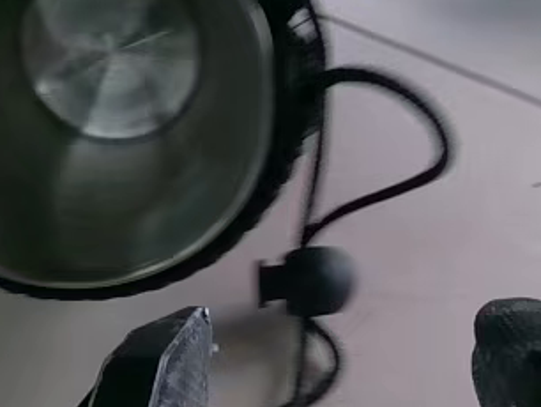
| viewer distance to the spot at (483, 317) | 9.3 cm |
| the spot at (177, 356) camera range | 7.9 cm |
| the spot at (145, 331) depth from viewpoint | 8.5 cm |
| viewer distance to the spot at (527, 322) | 8.2 cm |
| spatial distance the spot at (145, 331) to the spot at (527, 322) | 4.7 cm |
